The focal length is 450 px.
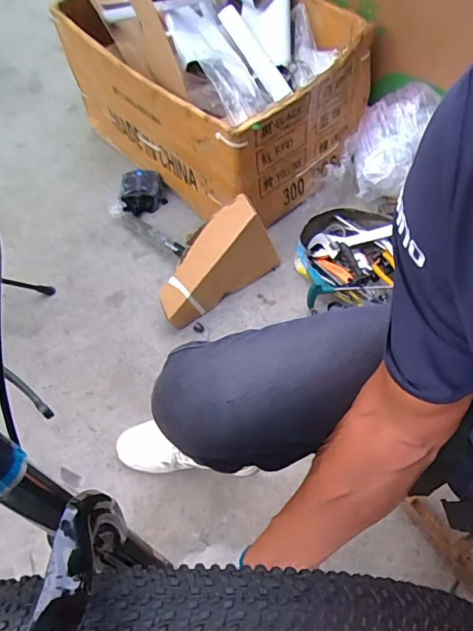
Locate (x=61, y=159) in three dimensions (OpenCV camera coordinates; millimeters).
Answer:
(-467, -414, 1312)

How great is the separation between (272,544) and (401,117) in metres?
0.91

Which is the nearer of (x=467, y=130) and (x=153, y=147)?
(x=467, y=130)

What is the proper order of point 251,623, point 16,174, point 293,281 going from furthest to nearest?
1. point 16,174
2. point 293,281
3. point 251,623

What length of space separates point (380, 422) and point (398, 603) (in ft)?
0.52

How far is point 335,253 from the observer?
1.04m

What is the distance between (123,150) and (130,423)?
2.475 feet

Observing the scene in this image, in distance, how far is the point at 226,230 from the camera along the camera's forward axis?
0.92 metres

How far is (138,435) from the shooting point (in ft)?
2.78

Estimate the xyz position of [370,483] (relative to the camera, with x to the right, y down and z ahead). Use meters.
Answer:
(0.128, 0.161, 0.411)

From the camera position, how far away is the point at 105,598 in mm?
258

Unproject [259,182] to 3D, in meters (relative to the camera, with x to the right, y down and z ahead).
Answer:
(0.052, -0.281, 1.004)

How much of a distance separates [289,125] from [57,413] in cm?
74.3

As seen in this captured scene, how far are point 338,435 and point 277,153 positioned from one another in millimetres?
716

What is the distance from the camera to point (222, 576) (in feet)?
0.87

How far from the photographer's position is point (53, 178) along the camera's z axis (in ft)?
4.26

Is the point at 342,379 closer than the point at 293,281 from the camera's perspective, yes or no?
Yes

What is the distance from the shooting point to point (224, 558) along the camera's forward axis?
0.49 meters

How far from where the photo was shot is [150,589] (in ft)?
0.85

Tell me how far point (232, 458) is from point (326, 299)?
64.7 cm

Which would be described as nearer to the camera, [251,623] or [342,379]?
[251,623]

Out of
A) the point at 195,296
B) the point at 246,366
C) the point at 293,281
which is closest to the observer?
the point at 246,366

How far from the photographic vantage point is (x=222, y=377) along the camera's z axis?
0.38 meters
